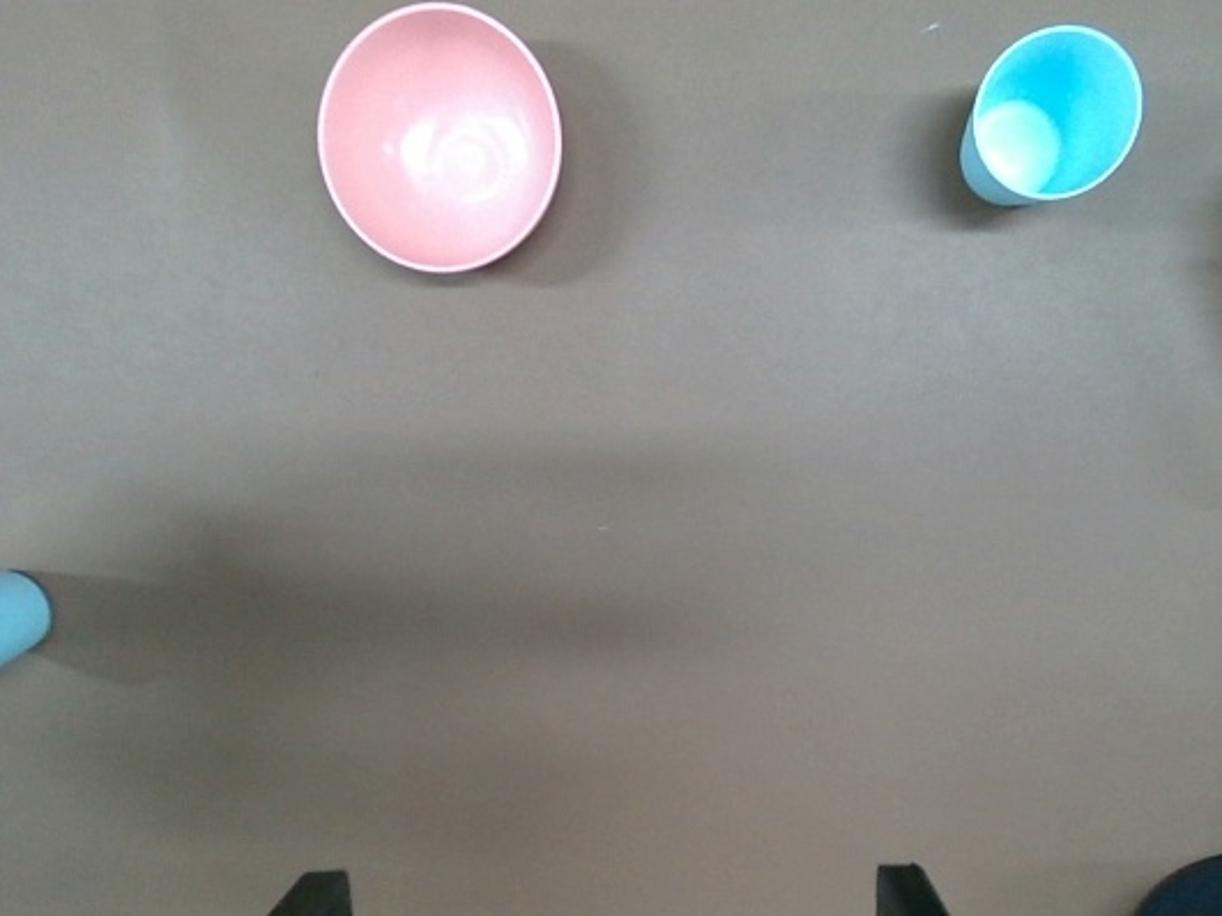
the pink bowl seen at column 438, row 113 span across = 5 inches
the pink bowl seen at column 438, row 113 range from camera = 20 inches
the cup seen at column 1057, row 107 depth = 19 inches
